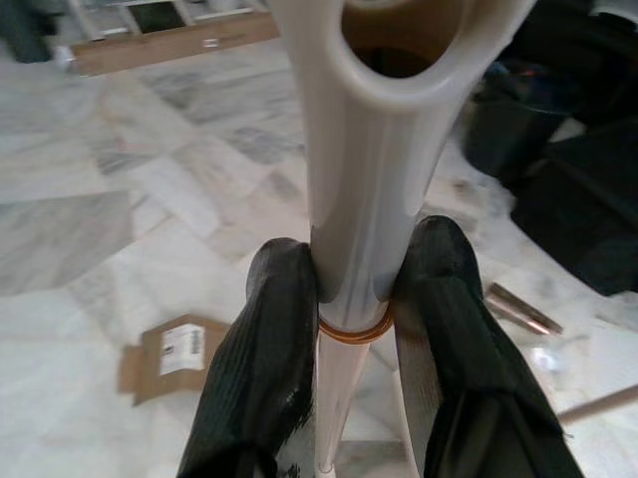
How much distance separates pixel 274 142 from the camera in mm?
1218

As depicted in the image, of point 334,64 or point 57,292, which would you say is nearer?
point 334,64

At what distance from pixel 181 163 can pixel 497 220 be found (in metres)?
0.888

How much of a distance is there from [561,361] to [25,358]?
109.6cm

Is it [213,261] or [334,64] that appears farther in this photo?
[213,261]

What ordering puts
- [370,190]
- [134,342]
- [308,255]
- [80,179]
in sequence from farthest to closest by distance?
[80,179] → [134,342] → [308,255] → [370,190]

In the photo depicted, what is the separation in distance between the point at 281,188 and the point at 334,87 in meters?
1.042

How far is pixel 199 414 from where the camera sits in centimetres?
6.5

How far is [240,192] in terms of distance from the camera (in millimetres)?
1072

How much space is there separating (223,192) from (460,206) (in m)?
0.648

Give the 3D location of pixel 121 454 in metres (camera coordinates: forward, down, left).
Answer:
(0.691, 0.372, 0.348)

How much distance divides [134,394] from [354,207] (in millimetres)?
833

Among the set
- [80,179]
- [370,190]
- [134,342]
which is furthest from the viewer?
[80,179]

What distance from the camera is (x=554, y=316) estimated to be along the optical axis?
3.016 ft

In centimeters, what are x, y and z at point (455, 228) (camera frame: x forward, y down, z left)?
(10.0, -0.3, -3.3)

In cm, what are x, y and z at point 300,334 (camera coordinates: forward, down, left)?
(6.4, 1.5, 0.3)

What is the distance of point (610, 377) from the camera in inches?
33.08

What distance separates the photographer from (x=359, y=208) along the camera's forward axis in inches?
2.63

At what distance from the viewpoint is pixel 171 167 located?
1.105 metres

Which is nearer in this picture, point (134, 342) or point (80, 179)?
point (134, 342)

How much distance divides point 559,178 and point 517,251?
0.205 m

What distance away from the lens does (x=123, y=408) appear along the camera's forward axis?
74.2cm

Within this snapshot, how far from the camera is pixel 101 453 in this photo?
27.26 inches
